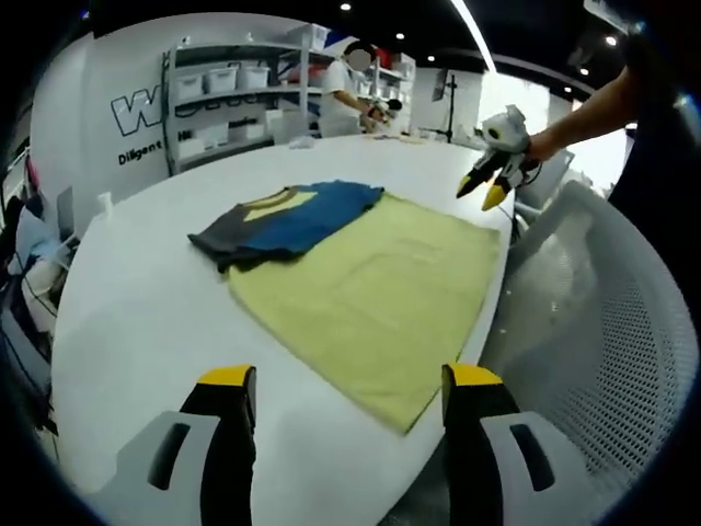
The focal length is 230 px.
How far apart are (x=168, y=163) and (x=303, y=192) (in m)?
2.43

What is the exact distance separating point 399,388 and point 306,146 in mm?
1135

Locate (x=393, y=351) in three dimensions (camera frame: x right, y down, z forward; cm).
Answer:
(3.2, 7.4, 18.2)

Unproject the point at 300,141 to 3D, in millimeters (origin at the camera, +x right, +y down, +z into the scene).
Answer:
(-271, -600, 1030)

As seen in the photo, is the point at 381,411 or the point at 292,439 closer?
the point at 292,439

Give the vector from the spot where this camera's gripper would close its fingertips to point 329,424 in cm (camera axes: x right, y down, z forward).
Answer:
(-1.5, 6.1, 0.6)

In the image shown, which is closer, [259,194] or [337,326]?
[337,326]

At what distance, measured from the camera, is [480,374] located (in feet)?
0.29

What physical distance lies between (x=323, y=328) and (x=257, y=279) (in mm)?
99

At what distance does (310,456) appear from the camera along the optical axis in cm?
11.0

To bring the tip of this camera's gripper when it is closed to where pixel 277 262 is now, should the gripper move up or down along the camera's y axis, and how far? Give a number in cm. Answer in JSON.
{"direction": "up", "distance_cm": 5.0}

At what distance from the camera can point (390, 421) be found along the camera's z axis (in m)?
0.13

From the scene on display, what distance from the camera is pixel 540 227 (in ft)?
0.91

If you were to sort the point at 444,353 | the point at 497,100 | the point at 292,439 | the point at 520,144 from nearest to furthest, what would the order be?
the point at 292,439 → the point at 444,353 → the point at 520,144 → the point at 497,100

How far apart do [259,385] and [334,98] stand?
1.83 m

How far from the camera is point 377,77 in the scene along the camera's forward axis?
2883 mm

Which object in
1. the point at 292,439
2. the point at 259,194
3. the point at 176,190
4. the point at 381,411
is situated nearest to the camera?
the point at 292,439

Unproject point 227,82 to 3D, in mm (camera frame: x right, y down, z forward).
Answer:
(-1174, -1650, 1412)

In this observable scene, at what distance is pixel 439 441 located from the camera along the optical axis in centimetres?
11.9

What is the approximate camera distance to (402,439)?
121 millimetres

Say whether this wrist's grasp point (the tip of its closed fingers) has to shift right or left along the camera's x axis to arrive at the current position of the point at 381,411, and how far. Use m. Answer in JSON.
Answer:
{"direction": "right", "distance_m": 0.022}

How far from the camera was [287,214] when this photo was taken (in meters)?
0.38

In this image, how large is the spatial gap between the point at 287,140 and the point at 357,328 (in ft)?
8.04

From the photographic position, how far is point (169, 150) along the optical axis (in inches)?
64.39

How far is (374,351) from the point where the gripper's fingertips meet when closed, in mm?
65

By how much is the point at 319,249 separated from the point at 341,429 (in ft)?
0.71
